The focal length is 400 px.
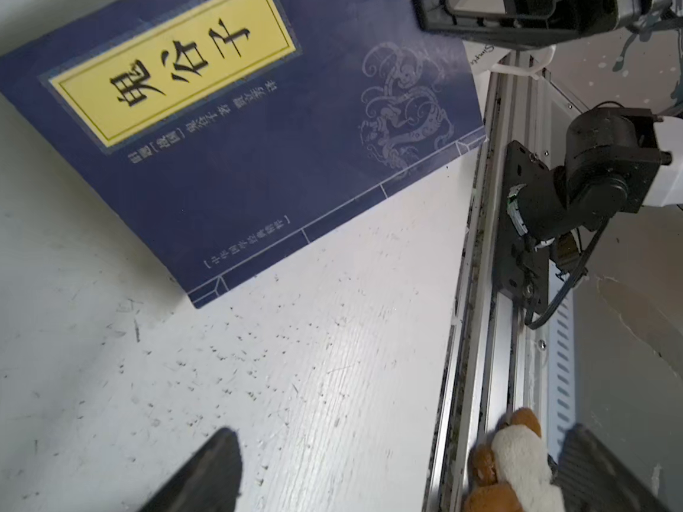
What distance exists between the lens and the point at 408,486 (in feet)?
0.926

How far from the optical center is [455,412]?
0.320 meters

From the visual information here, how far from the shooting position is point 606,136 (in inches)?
12.18

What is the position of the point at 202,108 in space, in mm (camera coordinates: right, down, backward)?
(-60, -62, -182)

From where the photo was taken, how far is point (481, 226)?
39.9 cm

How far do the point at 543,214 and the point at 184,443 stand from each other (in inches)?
13.61

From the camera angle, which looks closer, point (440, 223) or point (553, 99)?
point (440, 223)

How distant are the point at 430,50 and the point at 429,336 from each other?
212 mm

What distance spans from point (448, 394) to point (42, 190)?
29.4cm

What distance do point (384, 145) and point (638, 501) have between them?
0.561 feet

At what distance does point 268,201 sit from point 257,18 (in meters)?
0.078

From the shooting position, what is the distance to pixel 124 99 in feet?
0.577

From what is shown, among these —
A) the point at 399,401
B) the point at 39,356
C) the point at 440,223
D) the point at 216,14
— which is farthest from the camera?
the point at 440,223

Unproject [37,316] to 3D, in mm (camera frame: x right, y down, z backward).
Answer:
(-147, 26, -225)

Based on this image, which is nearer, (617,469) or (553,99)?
(617,469)

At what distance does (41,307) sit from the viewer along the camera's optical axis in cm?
22.7

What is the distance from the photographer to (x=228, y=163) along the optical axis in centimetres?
19.4

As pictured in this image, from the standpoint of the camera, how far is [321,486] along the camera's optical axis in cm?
25.9

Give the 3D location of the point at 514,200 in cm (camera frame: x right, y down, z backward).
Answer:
(18.9, -5.6, -40.7)

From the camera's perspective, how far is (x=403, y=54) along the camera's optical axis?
187mm

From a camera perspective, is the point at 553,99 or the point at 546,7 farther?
the point at 553,99

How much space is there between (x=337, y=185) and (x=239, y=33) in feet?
0.259

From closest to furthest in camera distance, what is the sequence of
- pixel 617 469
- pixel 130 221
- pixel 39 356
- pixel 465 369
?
1. pixel 617 469
2. pixel 130 221
3. pixel 39 356
4. pixel 465 369
